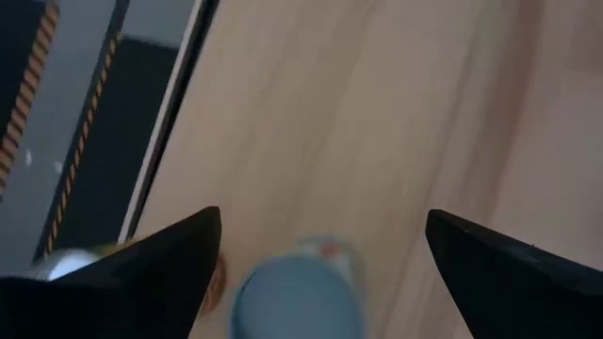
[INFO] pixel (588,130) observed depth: 8.7 in
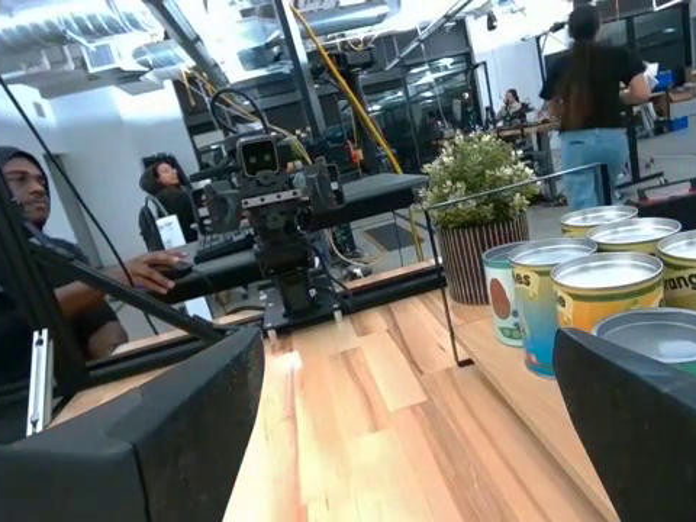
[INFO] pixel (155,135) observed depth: 186.4 in
